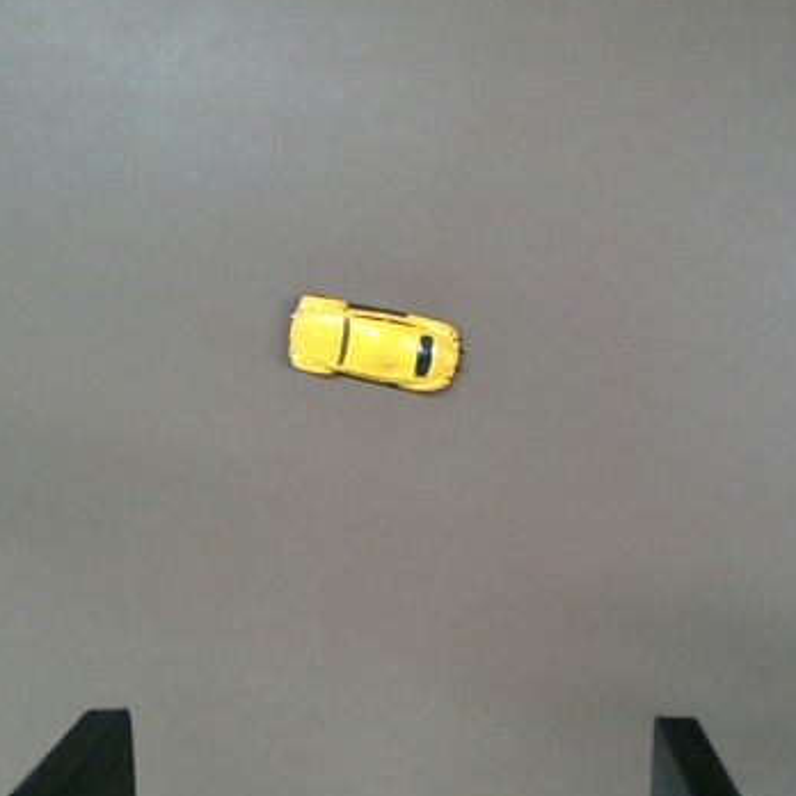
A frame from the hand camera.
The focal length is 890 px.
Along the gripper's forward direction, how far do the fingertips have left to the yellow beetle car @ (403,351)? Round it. 39 centimeters
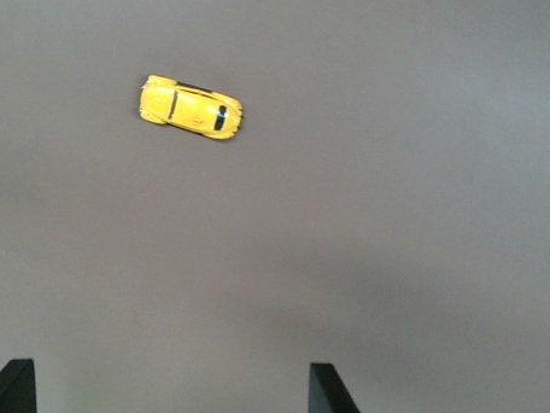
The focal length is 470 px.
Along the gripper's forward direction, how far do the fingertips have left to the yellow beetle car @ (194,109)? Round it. 32 centimeters
